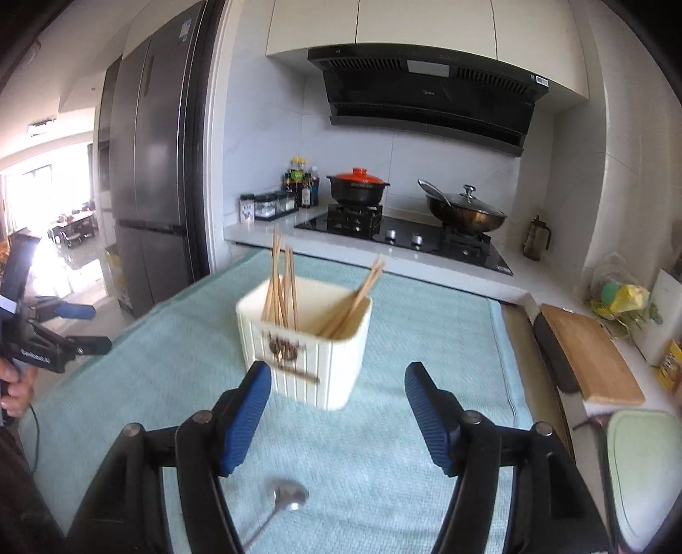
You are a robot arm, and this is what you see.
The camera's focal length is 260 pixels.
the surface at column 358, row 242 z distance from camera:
79 cm
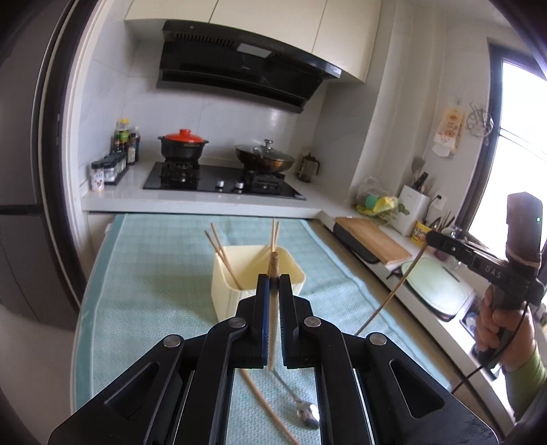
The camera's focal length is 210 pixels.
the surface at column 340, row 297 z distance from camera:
55 cm
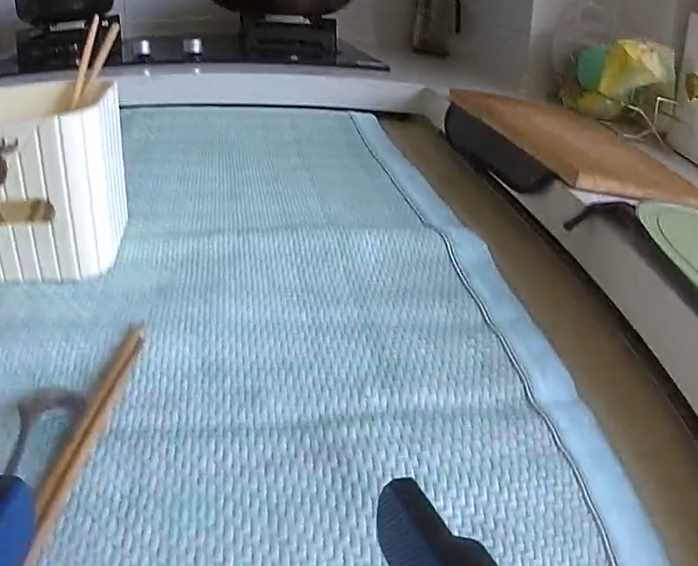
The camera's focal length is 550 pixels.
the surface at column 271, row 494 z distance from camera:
23 cm
